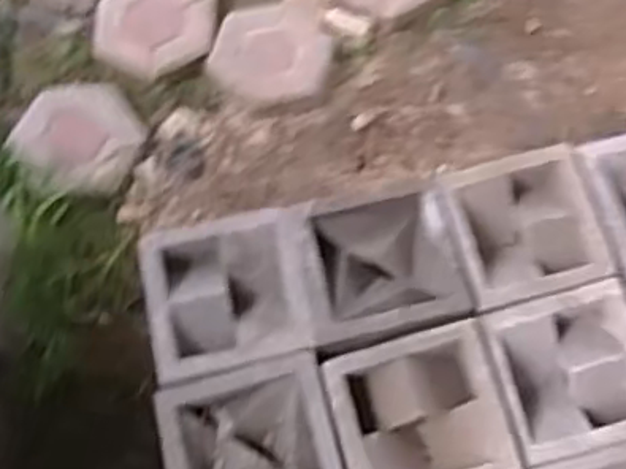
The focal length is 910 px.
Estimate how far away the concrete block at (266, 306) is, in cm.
117.9
